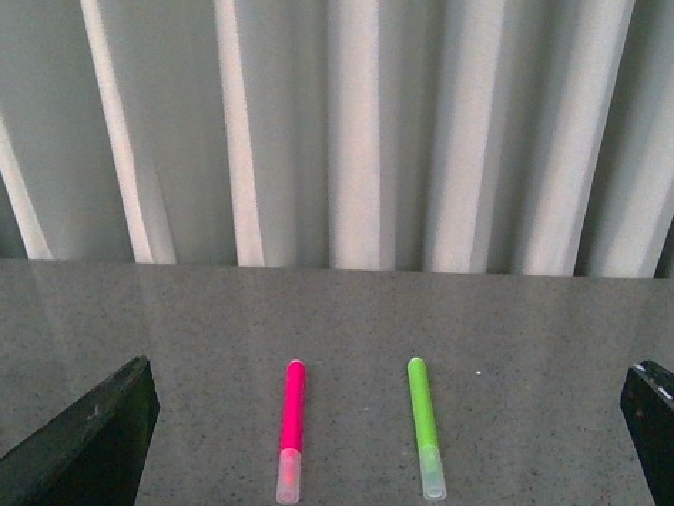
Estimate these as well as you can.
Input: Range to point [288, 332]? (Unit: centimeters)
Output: 55.8 cm
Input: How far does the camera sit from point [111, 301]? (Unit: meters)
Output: 0.606 m
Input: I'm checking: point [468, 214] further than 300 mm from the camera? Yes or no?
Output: yes
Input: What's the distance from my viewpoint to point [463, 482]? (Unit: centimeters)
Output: 40.1 cm
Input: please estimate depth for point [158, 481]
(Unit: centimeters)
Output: 40.4 cm
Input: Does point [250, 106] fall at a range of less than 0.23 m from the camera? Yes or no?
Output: no
